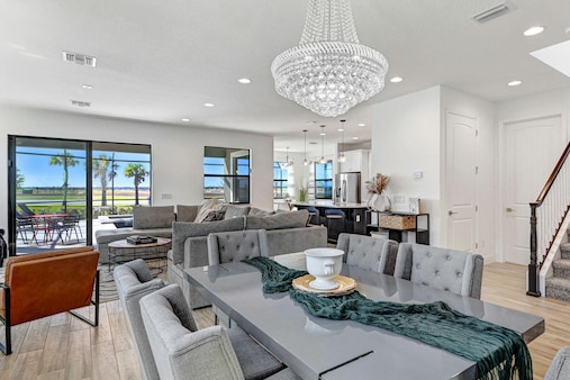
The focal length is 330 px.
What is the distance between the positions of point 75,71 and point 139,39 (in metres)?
1.51

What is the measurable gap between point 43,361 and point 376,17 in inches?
149

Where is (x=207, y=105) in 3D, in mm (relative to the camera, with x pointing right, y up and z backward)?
(-1333, 1487, -5854)

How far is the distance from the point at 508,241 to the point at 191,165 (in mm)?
6735

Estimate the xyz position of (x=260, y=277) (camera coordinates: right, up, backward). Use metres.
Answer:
(-0.15, -0.54, -2.05)

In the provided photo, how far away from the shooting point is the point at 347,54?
6.16 feet

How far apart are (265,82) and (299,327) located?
12.7 feet

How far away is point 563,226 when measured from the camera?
13.4ft

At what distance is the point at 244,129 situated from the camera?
825cm

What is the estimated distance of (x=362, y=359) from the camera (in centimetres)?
105

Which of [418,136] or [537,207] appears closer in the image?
[537,207]

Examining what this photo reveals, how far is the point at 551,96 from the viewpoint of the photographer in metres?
4.70

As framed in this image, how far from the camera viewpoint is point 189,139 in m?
8.01

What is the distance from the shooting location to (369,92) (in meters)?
2.19

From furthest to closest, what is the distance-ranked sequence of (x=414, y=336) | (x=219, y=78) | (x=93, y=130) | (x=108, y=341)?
(x=93, y=130), (x=219, y=78), (x=108, y=341), (x=414, y=336)

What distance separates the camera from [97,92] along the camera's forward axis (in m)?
5.21

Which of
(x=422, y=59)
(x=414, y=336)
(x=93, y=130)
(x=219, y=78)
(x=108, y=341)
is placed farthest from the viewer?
(x=93, y=130)

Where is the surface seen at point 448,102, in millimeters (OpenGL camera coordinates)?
(2372, 1264, -4582)

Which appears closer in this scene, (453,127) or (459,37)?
(459,37)

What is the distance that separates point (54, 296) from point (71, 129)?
494 centimetres

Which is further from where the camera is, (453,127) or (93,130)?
(93,130)

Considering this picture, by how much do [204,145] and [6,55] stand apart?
177 inches

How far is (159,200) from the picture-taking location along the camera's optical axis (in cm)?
766
